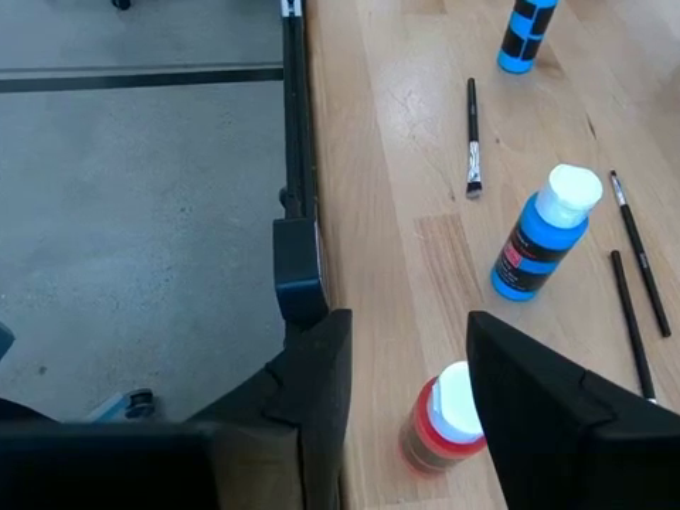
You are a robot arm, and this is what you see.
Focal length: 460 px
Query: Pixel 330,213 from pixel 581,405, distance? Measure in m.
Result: 0.283
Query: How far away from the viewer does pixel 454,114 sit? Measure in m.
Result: 0.392
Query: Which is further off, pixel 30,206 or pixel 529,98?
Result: pixel 30,206
